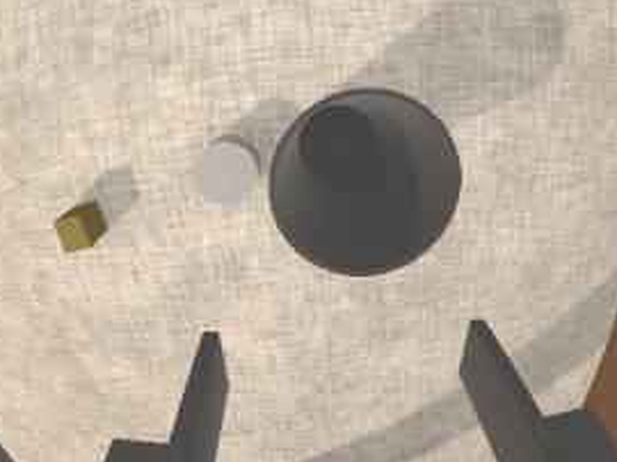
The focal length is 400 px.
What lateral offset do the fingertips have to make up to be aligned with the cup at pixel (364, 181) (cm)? Close to 2.9cm to the right.
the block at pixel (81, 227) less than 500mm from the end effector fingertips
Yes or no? yes
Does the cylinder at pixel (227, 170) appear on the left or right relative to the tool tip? From what I can see, left.
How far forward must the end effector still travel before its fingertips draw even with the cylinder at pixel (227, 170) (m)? Still 0.155m.
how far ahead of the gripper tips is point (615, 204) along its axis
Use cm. Point (615, 204) is 19.8cm ahead.
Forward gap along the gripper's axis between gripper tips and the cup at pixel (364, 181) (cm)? Approx. 17.2cm.
